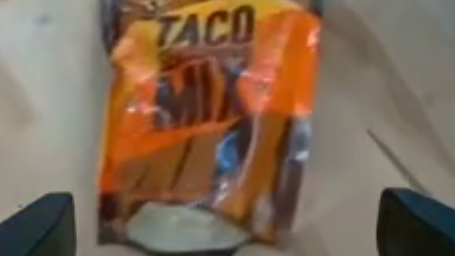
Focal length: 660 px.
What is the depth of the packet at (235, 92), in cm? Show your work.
Physical span ≈ 6.5 cm
Endpoints: (109, 92), (315, 92)
Apparent span = 315 - 109 = 206 px
Depth = focal length * physical span / apparent span = 660 * 6.5 / 206 = 20.8 cm
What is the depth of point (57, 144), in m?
0.223
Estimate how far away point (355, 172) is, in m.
0.209
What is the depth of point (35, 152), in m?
0.223
